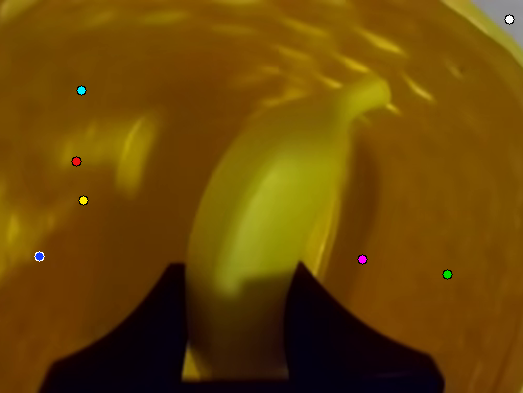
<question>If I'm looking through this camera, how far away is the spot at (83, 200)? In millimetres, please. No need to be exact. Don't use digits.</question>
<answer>one hundred sixty-one millimetres</answer>
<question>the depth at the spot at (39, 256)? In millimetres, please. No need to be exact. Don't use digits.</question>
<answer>one hundred forty-five millimetres</answer>
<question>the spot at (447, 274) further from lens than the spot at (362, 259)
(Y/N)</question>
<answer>N</answer>
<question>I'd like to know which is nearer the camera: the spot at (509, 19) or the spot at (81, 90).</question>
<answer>the spot at (81, 90)</answer>
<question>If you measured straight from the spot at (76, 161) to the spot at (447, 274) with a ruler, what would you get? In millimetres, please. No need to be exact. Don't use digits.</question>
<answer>one hundred fifty-five millimetres</answer>
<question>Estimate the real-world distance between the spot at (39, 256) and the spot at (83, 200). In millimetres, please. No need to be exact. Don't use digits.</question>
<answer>thirty-two millimetres</answer>
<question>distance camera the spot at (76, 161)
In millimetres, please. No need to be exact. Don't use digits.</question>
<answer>one hundred fifty-four millimetres</answer>
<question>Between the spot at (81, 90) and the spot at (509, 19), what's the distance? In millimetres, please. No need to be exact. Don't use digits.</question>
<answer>two hundred sixty-five millimetres</answer>
